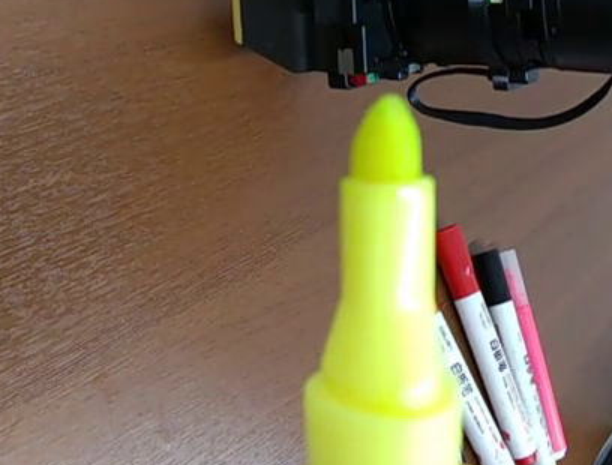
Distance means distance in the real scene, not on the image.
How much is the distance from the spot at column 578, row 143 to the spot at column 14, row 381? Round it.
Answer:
Around 17in.
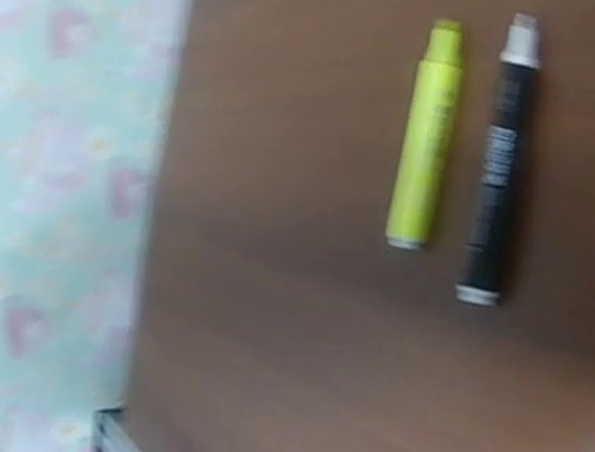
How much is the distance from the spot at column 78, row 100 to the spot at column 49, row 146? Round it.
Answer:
Around 2in.
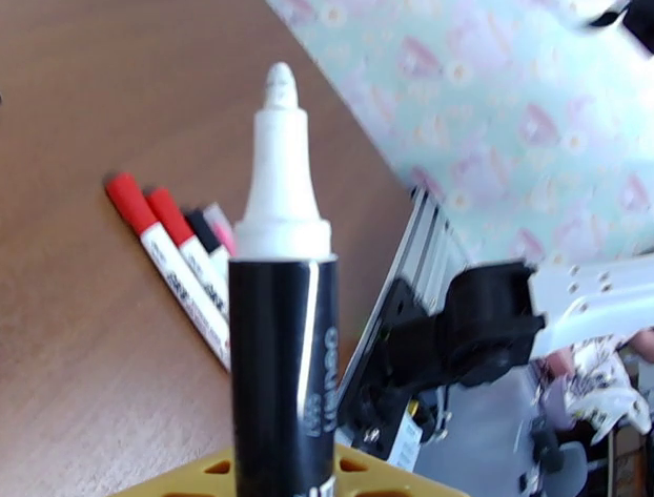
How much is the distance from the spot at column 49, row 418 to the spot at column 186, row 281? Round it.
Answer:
Around 5in.
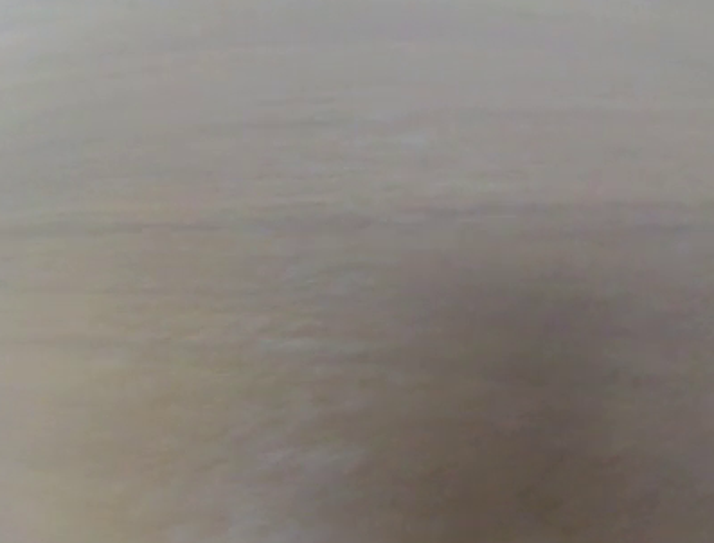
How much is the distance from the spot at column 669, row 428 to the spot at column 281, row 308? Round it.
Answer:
Around 4in.
